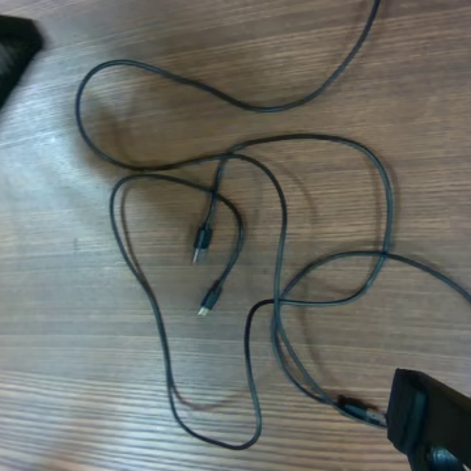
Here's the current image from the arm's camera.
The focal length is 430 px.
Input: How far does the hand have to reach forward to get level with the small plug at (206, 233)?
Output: It's 238 mm.
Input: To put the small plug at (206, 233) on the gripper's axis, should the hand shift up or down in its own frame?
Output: Shift down.
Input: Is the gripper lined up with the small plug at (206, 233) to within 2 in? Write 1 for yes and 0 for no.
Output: 0
